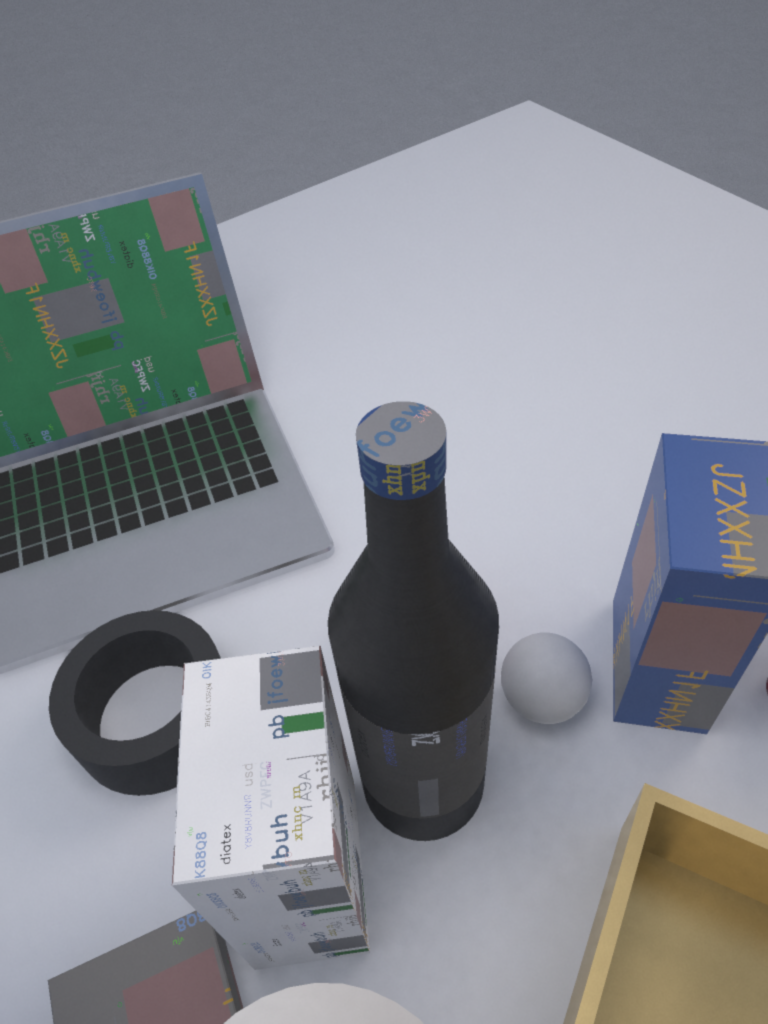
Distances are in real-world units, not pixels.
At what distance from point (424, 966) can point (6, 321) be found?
552 millimetres

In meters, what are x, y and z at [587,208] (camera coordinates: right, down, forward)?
(0.235, -0.351, 0.904)

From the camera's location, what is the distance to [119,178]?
2.349m

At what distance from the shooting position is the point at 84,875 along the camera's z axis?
0.464m

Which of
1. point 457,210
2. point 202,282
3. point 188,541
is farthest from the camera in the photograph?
point 457,210

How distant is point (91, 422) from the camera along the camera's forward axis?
2.235 ft

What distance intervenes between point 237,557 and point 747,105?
252.8cm

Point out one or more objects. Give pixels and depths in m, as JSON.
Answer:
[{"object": "box", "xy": [268, 810], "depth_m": 0.313}, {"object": "laptop", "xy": [133, 423], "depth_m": 0.694}]

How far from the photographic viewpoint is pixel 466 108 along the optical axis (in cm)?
250.5

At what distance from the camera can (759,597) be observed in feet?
1.244

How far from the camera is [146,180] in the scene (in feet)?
7.644

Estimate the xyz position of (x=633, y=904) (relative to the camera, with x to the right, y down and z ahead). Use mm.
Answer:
(138, 217, 433)

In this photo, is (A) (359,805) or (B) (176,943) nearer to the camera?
(B) (176,943)

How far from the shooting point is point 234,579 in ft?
1.907

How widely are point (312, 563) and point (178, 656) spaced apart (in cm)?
12.2

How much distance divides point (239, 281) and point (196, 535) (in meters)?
0.363

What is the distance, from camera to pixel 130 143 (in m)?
2.496

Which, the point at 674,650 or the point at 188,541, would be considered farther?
the point at 188,541
